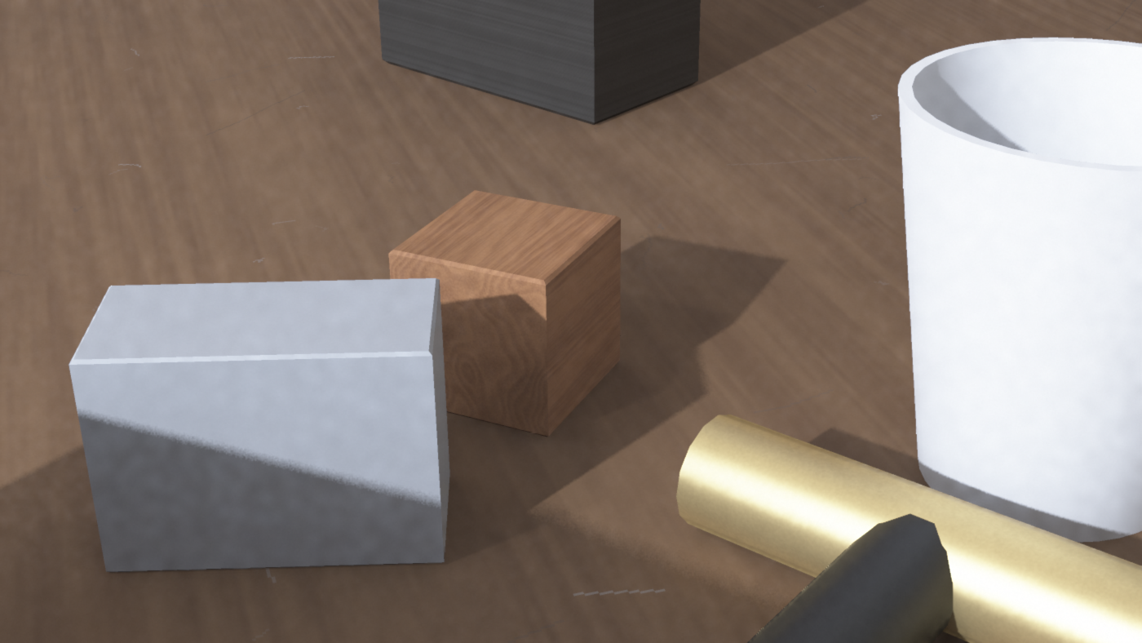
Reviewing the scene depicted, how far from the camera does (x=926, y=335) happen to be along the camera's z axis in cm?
35.5

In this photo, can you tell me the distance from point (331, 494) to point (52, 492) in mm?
82

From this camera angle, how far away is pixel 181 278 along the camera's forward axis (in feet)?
1.59

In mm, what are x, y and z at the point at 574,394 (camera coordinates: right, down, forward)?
(1, 19, 408)

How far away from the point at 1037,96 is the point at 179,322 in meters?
0.21

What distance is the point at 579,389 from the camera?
1.345 feet

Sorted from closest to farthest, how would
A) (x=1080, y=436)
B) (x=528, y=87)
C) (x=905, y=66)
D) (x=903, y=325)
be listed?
(x=1080, y=436) < (x=903, y=325) < (x=528, y=87) < (x=905, y=66)

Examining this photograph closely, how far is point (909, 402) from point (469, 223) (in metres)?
0.12

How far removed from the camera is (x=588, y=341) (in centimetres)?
40.9

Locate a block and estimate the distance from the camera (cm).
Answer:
(266, 424), 33.2 cm

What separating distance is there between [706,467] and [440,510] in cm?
5.9

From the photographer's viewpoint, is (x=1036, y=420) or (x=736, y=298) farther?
(x=736, y=298)

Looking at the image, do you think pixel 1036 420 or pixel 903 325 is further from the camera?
pixel 903 325

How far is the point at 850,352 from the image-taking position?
43.7 cm

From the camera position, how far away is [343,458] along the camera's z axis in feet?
1.10

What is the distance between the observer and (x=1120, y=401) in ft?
1.09

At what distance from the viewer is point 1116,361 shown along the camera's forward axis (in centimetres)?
32.6

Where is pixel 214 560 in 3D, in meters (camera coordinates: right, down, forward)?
(-0.079, 0.053, 0.348)
